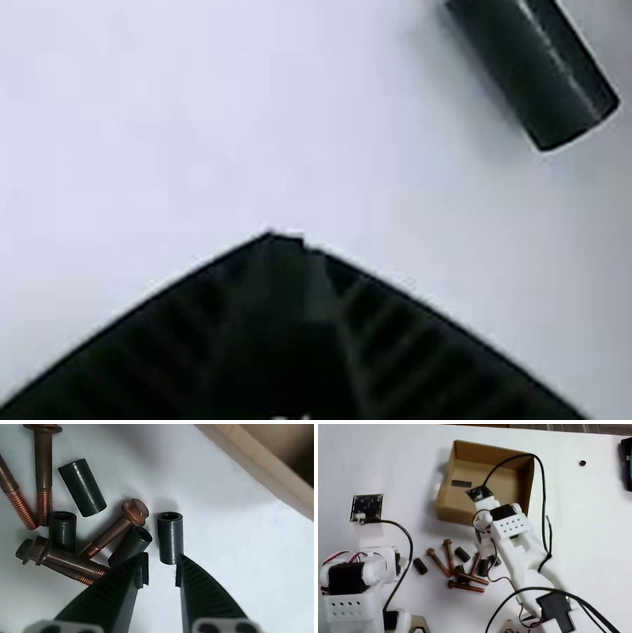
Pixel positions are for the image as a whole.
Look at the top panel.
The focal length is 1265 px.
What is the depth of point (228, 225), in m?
0.243
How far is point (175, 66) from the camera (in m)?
0.242
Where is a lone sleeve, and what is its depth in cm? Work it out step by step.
Location: (532, 51)
Edges: (491, 82), (574, 27)
Span in pixels = sqrt((574 - 491)**2 + (82 - 27)**2) = 100 px
Physical span ~ 1.8 cm
Depth = focal length * physical span / span in pixels = 1265 * 1.8 / 100 = 22.8 cm
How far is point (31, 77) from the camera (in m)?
0.242
